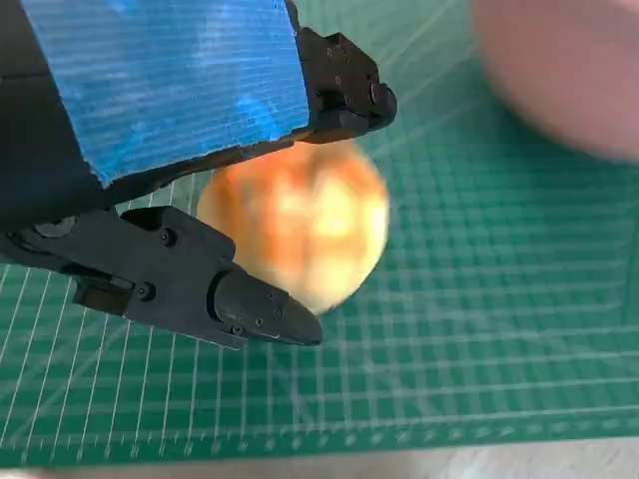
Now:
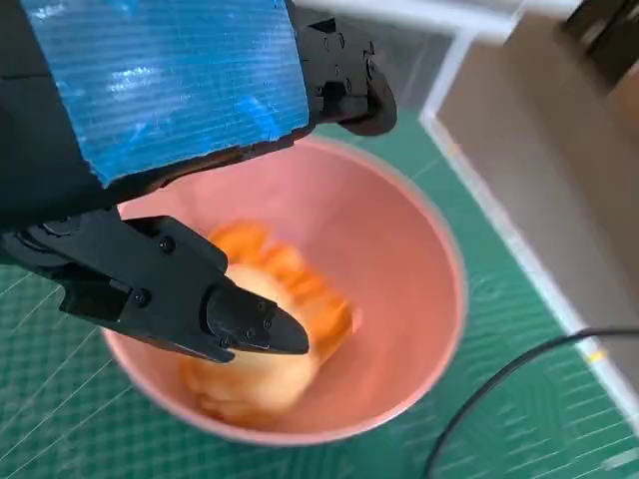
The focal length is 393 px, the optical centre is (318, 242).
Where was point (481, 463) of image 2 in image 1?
out of view
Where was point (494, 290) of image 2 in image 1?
out of view
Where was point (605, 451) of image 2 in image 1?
out of view
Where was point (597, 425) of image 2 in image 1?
out of view
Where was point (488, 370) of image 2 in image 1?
out of view
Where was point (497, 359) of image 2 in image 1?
out of view
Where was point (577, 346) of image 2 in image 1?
out of view
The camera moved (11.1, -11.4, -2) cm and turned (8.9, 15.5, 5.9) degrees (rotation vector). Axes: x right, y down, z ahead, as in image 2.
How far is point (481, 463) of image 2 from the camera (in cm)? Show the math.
In image 1: out of view, so can't triangulate
Estimated depth ~ 24.4 cm
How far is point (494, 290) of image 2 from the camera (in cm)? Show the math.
In image 1: out of view, so can't triangulate
Estimated depth ~ 33.0 cm
